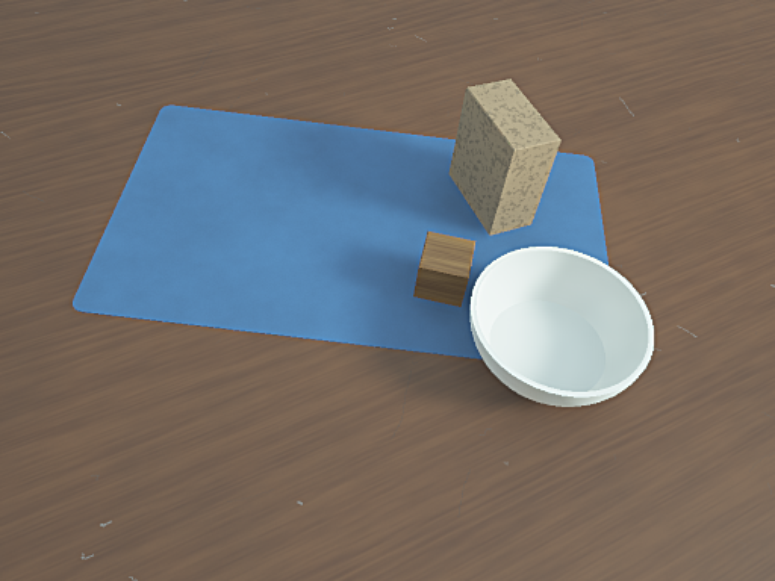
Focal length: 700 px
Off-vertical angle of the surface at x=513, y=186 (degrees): 0°
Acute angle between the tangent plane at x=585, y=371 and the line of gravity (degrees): 90°
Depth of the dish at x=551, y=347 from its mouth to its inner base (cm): 3.6 cm
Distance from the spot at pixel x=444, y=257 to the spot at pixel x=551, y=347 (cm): 9.4 cm
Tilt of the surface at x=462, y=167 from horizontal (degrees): 90°
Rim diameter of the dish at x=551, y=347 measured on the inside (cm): 10.9 cm
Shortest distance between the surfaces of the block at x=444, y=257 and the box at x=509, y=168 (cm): 4.1 cm
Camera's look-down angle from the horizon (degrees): 52°
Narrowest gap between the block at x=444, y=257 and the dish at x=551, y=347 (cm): 0.7 cm
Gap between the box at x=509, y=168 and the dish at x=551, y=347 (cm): 4.8 cm
